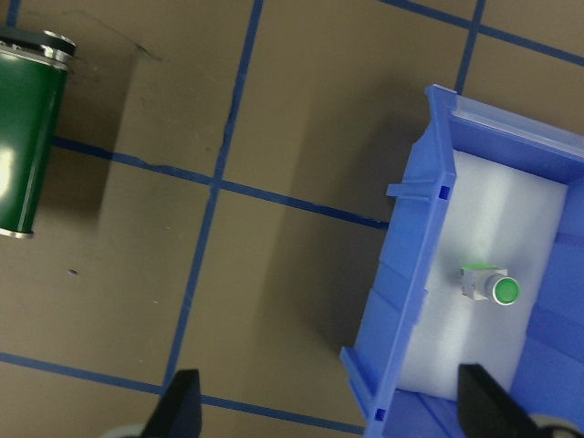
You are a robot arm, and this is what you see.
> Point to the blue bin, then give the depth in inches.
(410, 300), 13.8 inches
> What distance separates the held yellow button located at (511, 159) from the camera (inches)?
no held yellow button in view
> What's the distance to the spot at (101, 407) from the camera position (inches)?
18.4 inches
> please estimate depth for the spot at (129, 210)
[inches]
17.9 inches
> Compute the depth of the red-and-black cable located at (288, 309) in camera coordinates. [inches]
no red-and-black cable in view
